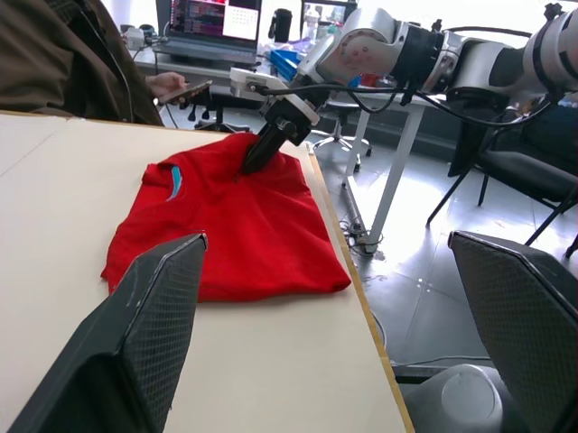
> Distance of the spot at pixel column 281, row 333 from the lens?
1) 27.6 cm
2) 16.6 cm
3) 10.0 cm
1)
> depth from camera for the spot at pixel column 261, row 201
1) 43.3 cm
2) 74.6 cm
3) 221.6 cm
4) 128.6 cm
1)
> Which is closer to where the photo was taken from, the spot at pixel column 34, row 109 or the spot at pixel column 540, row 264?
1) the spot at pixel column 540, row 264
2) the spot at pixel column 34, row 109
1)
